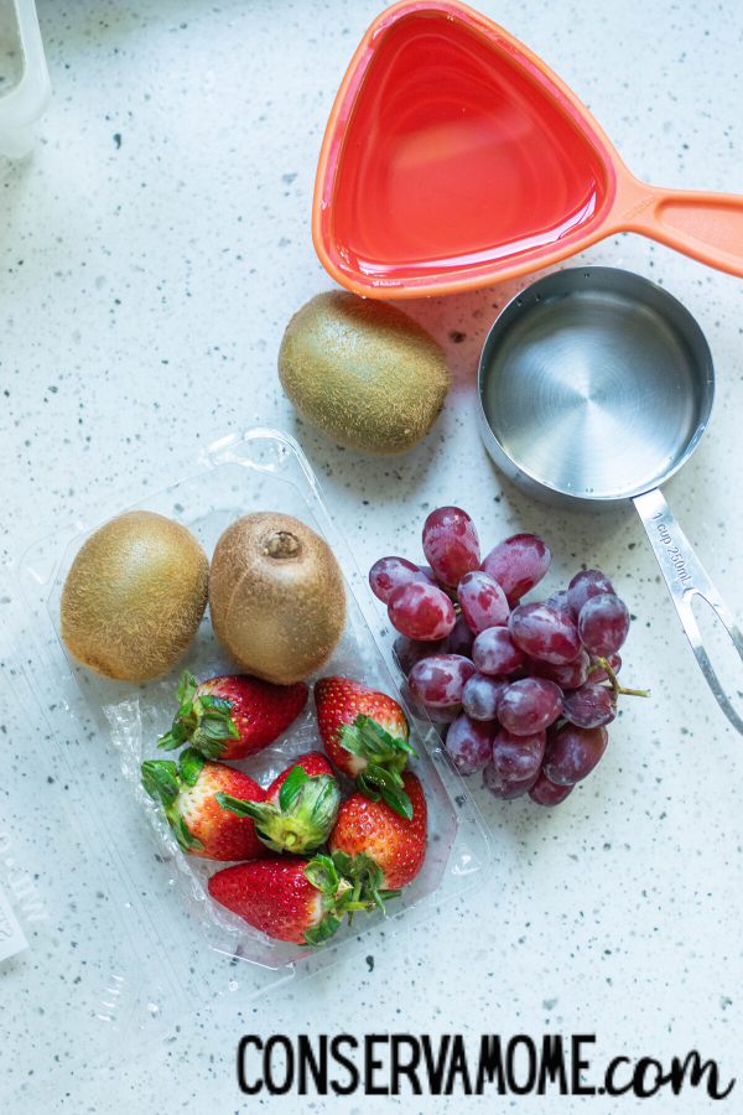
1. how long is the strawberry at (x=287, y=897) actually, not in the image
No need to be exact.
About 2 inches
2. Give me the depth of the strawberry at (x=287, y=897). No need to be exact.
About 19 inches
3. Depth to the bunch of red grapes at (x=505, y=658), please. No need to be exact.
About 19 inches
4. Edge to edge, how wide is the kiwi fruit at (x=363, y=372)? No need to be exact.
About 2 inches
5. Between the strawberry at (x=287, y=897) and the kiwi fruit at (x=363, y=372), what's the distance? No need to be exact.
About 8 inches
